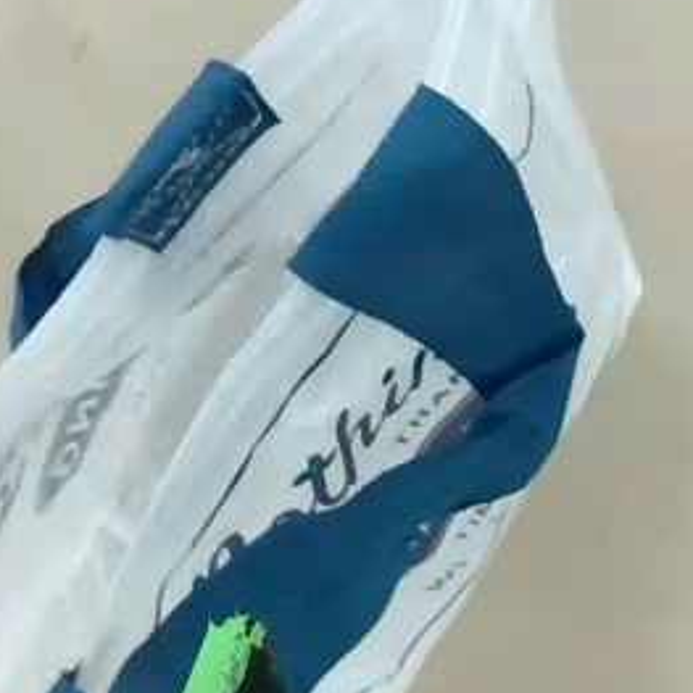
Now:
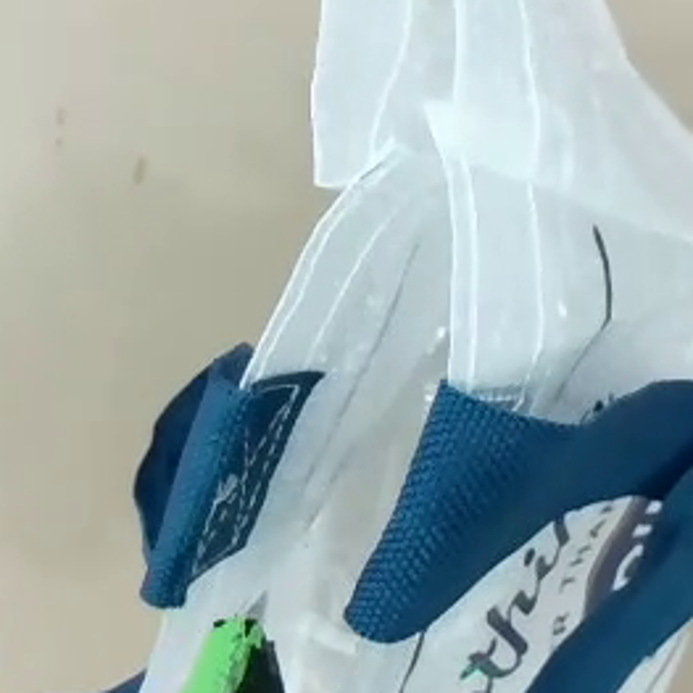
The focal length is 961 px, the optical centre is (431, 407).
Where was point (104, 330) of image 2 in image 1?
[1, 185]
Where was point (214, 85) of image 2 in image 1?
out of view
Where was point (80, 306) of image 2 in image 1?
out of view
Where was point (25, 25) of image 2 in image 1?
out of view
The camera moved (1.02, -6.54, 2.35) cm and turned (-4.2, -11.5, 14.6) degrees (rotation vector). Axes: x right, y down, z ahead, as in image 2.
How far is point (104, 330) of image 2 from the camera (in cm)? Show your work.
Same point in image 1: (1, 185)
Lens distortion: too large to triangulate
Depth by eye ≈ 48.3 cm
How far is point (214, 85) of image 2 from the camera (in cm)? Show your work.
Same point in image 1: out of view, so can't triangulate
Depth by eye ≈ 44.8 cm
